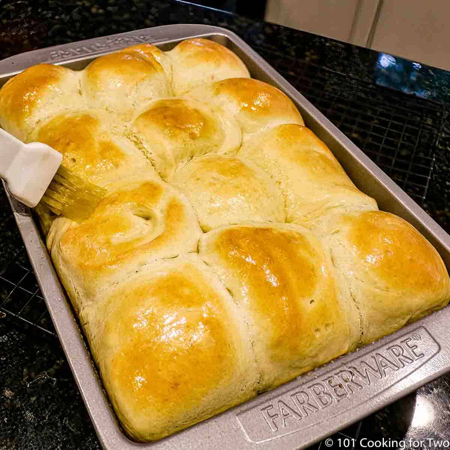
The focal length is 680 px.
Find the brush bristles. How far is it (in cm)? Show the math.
Location: (72, 195)
Opposite edges: (47, 189), (99, 202)
Size in pixels = sqrt((99 - 47)^2 + (202 - 189)^2) = 54 px
Real size: about 3.8 cm
Distance from the camera = focal length * real size / size in pixels = 680 * 3.8 / 54 = 47.9 cm
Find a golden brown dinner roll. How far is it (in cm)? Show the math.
Location: (170, 347)
Opposite edges: (154, 263), (185, 426)
Size in pixels = sqrt((185 - 154)^2 + (426 - 263)^2) = 166 px
Real size: about 10.3 cm
Distance from the camera = focal length * real size / size in pixels = 680 * 10.3 / 166 = 42.2 cm
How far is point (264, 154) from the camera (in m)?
0.554
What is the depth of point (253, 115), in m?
0.579
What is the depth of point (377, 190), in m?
0.561
